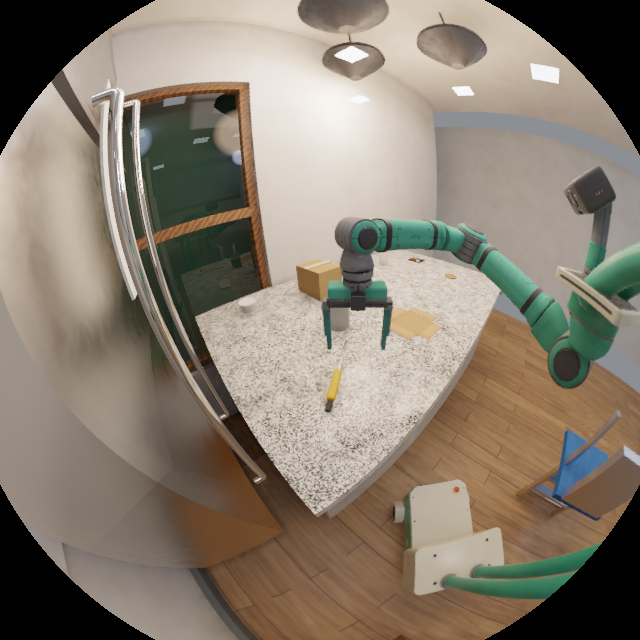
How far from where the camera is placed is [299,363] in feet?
2.60

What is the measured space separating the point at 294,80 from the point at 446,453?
2793 mm

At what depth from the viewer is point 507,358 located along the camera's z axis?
180.1 cm

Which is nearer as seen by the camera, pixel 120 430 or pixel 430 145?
pixel 120 430

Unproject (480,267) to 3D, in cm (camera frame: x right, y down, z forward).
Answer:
(43.4, -14.2, 46.3)

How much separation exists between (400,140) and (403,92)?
721mm

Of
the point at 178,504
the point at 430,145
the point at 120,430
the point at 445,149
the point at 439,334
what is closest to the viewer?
the point at 120,430

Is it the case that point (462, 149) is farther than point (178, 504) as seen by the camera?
Yes

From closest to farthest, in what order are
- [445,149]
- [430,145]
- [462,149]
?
[430,145] < [462,149] < [445,149]

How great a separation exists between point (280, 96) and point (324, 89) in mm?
407

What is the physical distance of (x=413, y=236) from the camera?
0.43m

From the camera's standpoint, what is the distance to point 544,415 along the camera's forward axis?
3.575 feet

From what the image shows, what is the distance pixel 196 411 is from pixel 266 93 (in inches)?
75.35

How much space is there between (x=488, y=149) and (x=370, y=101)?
3.10m

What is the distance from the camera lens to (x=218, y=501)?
16.89 inches

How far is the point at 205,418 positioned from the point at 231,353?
0.60 metres

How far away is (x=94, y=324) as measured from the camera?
0.863 ft

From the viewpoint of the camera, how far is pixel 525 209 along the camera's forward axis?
224.3 cm

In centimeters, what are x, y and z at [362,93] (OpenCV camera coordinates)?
(36.4, -194.0, 109.9)

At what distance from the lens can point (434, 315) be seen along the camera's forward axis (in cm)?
99.6

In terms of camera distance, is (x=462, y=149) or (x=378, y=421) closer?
(x=378, y=421)

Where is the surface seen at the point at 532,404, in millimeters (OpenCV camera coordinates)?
(2026, 805, 1237)

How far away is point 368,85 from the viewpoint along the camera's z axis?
1.08 m
